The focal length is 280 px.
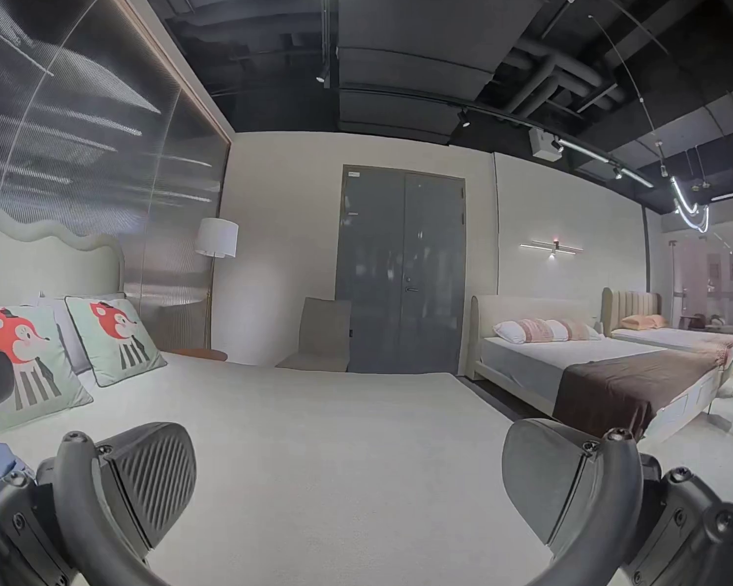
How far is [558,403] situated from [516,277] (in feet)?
6.387

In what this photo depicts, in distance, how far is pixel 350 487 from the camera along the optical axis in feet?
1.645

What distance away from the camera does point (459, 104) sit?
2.222 meters

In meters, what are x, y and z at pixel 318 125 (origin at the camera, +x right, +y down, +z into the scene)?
(-0.553, -2.002, 2.915)

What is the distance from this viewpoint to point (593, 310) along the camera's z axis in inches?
128.46

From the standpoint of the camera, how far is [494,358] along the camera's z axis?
2542mm

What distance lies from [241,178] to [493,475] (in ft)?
11.001

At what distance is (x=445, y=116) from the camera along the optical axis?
2.521m

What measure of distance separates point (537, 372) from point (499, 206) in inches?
83.55

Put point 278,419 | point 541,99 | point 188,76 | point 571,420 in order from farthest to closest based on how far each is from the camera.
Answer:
1. point 541,99
2. point 188,76
3. point 571,420
4. point 278,419

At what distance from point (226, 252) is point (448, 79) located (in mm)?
2467

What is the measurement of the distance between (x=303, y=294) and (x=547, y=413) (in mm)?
2479

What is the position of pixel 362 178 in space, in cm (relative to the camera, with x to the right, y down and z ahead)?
(-3.3, -128.1, 297.0)

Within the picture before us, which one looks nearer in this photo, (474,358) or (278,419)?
(278,419)

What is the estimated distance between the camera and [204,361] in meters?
1.267

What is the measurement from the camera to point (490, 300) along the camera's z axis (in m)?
2.944

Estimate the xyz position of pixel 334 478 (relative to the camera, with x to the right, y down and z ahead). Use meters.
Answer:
(-0.066, 0.411, 0.532)

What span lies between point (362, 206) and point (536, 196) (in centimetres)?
236.9

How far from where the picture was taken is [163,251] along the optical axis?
1842 mm

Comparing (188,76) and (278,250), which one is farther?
(278,250)

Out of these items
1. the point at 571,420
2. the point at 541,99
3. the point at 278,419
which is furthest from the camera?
the point at 541,99

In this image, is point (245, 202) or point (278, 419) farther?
point (245, 202)

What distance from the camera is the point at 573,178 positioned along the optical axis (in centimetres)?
326.9
